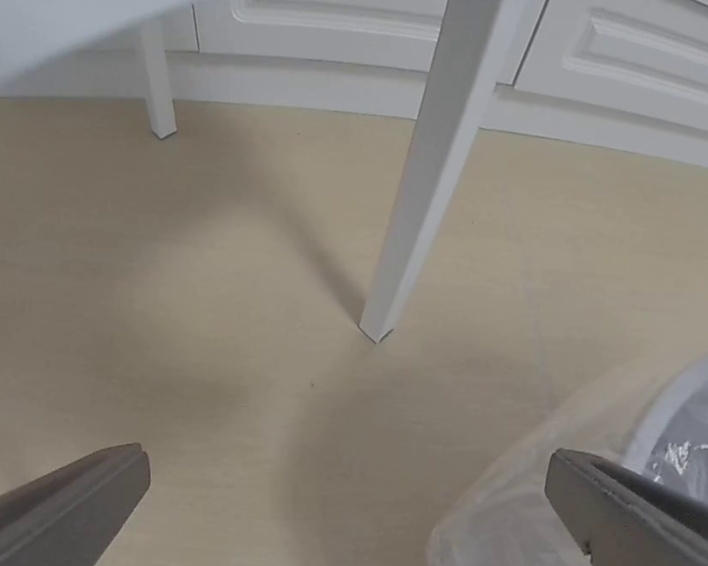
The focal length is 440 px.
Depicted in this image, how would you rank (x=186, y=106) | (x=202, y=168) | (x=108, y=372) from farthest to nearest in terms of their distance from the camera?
(x=186, y=106), (x=202, y=168), (x=108, y=372)

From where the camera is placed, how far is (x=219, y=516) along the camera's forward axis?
0.32 meters

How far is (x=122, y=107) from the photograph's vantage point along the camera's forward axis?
0.54 metres

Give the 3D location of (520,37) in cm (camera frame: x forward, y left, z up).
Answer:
(46.0, -20.1, 28.9)

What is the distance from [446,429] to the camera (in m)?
0.38

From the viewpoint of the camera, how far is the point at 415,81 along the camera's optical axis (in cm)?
53.2

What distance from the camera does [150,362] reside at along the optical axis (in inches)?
14.86

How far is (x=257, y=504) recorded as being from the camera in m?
0.33

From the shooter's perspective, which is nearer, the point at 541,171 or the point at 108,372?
the point at 108,372

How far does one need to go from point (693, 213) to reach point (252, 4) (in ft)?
2.24

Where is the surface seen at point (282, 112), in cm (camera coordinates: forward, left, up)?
(56.6, 9.7, 23.1)

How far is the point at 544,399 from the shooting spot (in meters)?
0.41

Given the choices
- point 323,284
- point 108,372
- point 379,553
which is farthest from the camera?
point 323,284

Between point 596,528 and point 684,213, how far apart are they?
2.246 feet

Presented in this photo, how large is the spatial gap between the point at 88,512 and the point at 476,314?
0.41 m

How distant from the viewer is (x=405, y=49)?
481 mm

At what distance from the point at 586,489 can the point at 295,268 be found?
38.7 centimetres

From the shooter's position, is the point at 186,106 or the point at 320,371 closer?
the point at 320,371

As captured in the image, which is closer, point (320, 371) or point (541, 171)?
point (320, 371)

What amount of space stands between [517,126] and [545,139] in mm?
54

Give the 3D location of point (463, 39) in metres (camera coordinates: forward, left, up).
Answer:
(0.164, -0.046, 0.100)

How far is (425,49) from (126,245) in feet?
1.34

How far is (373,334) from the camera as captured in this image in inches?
16.06
